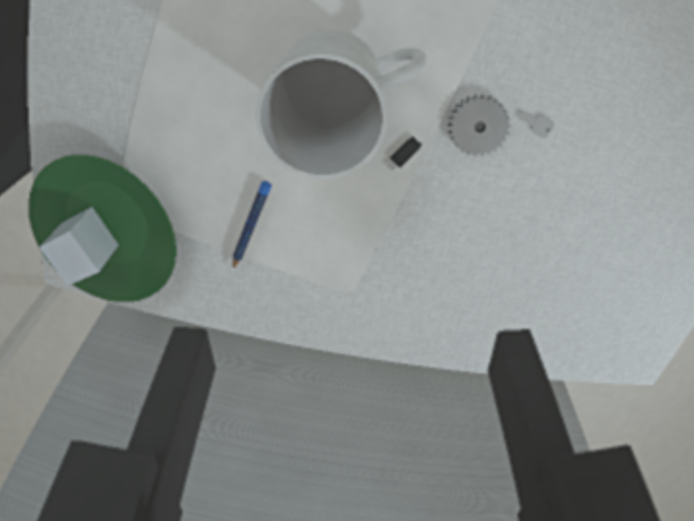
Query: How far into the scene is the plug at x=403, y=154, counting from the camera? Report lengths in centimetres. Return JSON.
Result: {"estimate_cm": 43.1}
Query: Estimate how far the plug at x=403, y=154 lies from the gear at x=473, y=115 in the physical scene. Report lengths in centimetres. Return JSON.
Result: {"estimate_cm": 7.1}
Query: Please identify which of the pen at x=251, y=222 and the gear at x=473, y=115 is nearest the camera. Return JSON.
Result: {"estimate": "gear"}
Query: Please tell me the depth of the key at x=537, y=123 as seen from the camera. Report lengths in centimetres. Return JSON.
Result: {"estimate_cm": 41.4}
